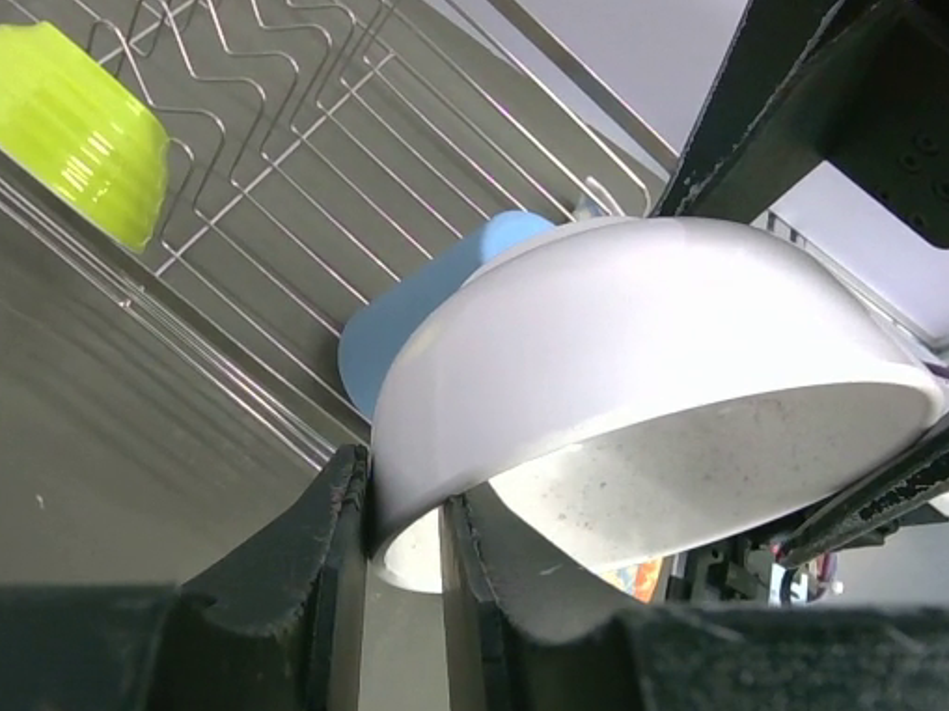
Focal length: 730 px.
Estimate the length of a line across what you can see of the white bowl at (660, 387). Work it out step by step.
Physical span ≈ 8.9 cm
Opposite edges: (373, 425), (909, 354)
Span in the image = √((909 − 373)² + (425 − 354)²) = 541 px
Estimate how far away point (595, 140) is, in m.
0.589
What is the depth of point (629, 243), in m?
0.119
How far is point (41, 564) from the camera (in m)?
0.336
